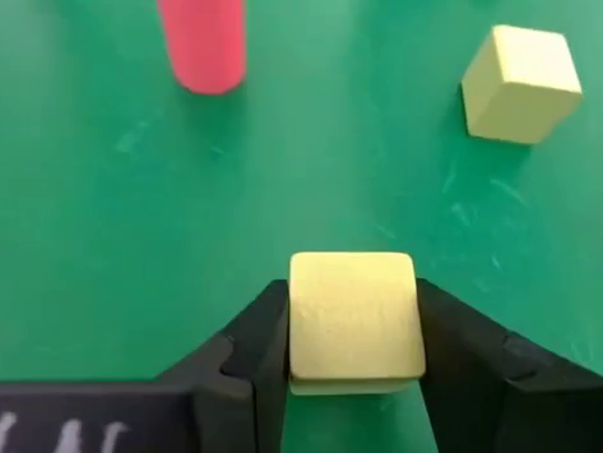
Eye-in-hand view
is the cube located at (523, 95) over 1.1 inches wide Yes
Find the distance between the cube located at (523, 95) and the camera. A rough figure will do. Approximately 6 inches
